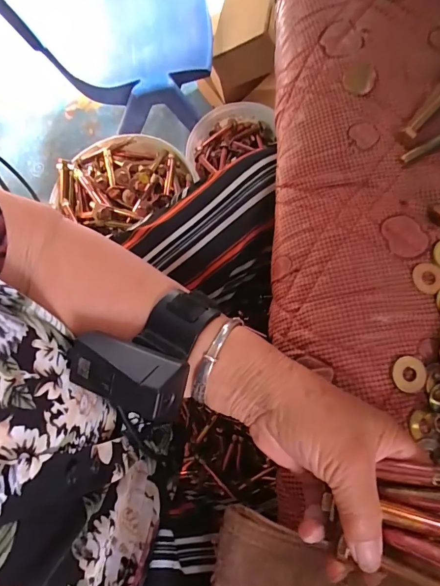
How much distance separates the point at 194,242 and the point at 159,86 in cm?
43.0

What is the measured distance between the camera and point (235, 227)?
13.89 inches

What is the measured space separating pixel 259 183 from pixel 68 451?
0.874 ft

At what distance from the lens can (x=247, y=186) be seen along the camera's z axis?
34.2cm

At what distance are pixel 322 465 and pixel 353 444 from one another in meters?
0.020

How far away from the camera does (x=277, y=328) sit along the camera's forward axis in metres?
0.289

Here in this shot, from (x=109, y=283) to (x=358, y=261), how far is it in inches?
7.07

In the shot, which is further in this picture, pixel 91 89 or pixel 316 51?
pixel 91 89

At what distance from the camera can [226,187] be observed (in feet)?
1.153

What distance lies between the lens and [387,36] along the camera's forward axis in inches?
12.13

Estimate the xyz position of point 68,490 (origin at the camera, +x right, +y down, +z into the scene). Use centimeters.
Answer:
(-8.5, 11.3, 21.1)

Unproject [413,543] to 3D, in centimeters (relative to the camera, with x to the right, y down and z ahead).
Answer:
(10.6, 13.6, 18.3)

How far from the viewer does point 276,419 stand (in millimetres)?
201

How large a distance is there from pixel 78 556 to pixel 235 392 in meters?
0.128

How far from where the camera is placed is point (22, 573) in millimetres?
178

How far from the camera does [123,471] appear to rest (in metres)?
0.265

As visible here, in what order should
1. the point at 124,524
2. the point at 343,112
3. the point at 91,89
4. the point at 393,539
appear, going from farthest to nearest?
1. the point at 91,89
2. the point at 343,112
3. the point at 124,524
4. the point at 393,539

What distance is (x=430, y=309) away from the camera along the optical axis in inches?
9.81

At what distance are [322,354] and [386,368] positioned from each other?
1.75 inches

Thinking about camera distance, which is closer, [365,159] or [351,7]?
[365,159]

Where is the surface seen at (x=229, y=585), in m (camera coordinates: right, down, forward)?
(0.008, 0.208, 0.252)

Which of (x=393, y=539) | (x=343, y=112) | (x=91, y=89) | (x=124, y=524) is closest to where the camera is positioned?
(x=393, y=539)
